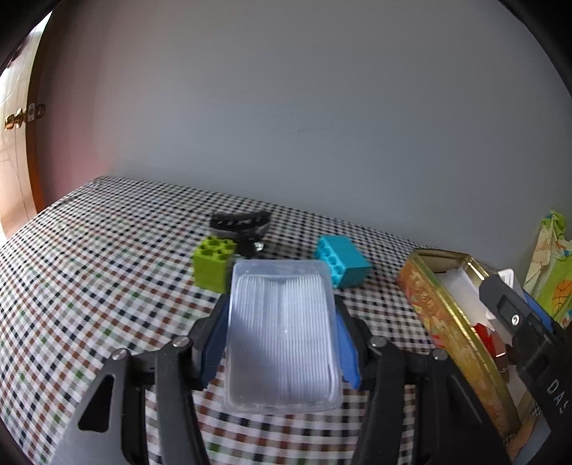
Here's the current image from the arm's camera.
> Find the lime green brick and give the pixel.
(x=213, y=263)
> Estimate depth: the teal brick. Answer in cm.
23.0 centimeters
